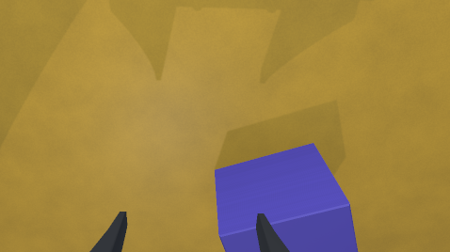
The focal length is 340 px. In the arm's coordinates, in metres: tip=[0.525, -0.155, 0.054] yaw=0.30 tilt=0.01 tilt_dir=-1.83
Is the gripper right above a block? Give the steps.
Block: pixel (290, 210)
Spot straight below the gripper: (194, 133)
Gap right in the image: about 0.047 m
Gap up in the image: about -0.013 m
Image right, in the arm's axes = (cos(yaw), sin(yaw)) = (cos(0.30), sin(0.30)) = (0.955, 0.296)
Image up, in the arm's axes = (-sin(yaw), cos(yaw)) = (-0.296, 0.955)
Move = gap right * image right + gap up * image up = 0.047 * (0.955, 0.296) + (-0.013) * (-0.296, 0.955) = (0.049, 0.001) m
Target = tip + move = (0.525, -0.155) + (0.049, 0.001) = (0.574, -0.154) m
Length of the move = sqrt(0.049^2 + 0.001^2) = 0.049 m
Lined up (within 0.02 m)? 0.049 >= 0.02, so no
